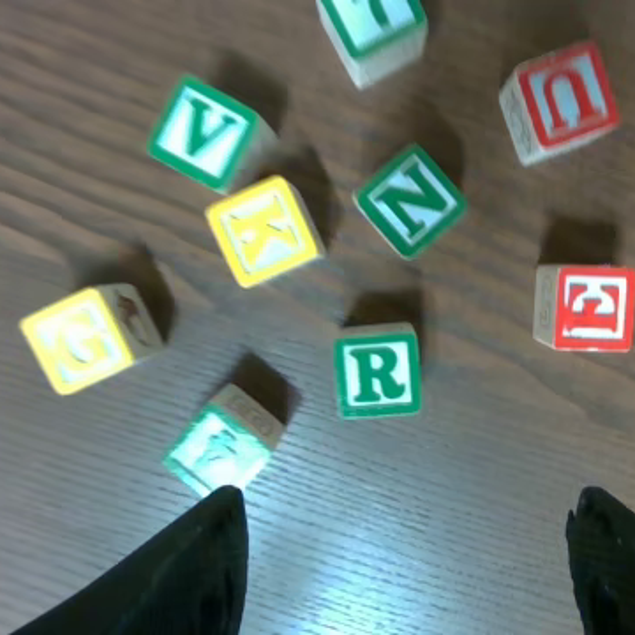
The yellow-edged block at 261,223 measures 3.2 centimeters across.
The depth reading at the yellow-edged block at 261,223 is 19.8 centimeters.
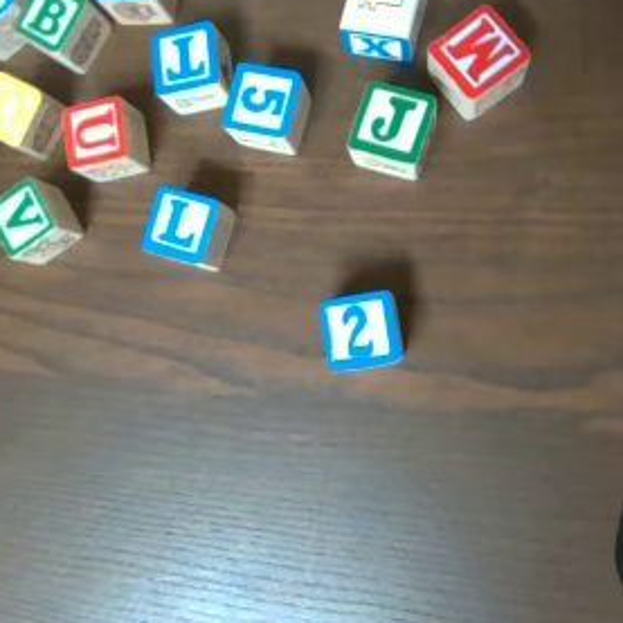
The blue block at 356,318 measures 3.0 centimeters across.
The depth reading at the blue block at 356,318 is 30.0 centimeters.
